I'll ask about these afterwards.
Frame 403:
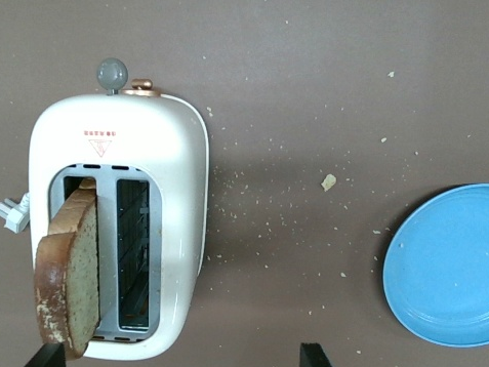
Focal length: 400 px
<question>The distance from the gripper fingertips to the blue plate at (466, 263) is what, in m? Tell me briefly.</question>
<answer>Distance is 0.43 meters.</answer>
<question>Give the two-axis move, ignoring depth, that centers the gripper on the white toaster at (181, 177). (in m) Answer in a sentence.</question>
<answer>0.01 meters to the left and 0.07 meters up should do it.</answer>
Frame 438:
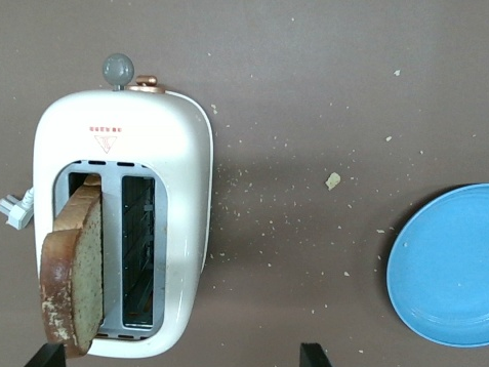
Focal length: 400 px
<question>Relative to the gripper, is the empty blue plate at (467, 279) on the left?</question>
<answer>Nope</answer>
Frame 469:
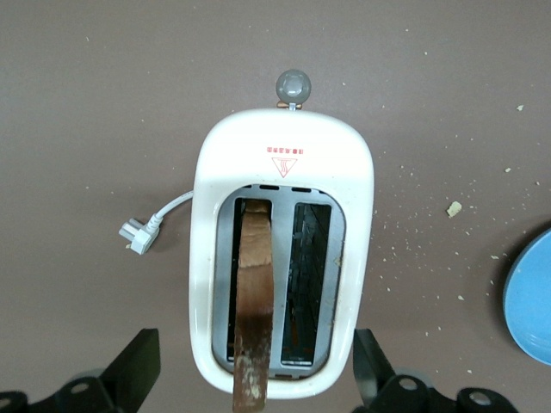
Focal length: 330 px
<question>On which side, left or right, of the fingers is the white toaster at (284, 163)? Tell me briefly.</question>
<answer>Right, that's it.</answer>
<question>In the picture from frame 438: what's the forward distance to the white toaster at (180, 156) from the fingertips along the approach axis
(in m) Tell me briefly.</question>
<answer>About 0.14 meters, forward only.</answer>
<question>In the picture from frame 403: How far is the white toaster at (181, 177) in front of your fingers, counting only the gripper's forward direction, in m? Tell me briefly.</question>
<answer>I'd say 0.14 meters.</answer>
